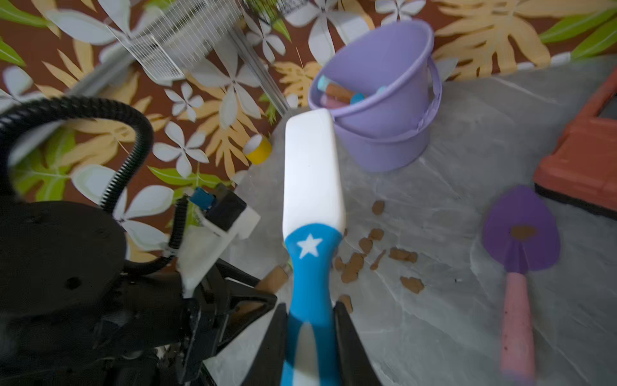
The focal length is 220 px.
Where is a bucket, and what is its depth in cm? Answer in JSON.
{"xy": [380, 126], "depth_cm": 33.4}
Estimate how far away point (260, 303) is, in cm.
24.1
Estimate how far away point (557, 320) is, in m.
0.227
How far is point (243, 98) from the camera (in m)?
0.761
